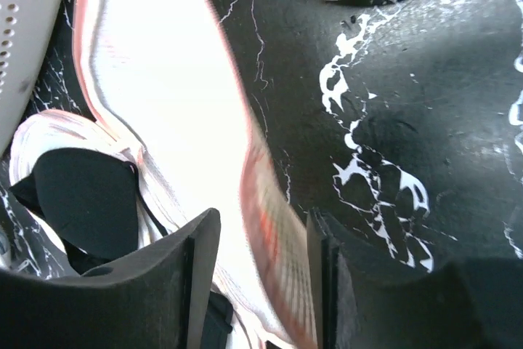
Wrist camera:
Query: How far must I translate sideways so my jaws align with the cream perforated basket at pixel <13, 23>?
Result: Left 0.177 m.
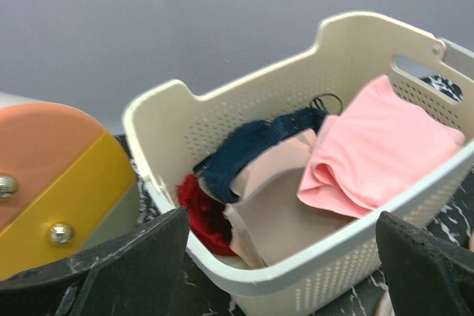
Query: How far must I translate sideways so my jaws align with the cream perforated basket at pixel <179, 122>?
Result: Left 0.126 m.
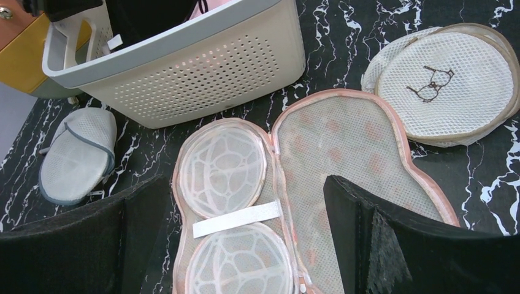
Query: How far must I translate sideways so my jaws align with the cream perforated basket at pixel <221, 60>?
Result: Left 0.041 m.
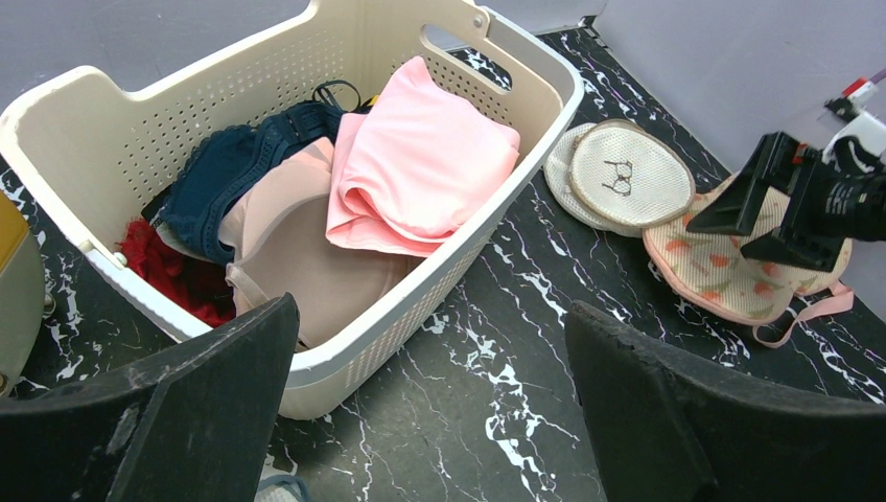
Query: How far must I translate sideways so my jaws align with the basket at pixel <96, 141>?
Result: Left 0.238 m.
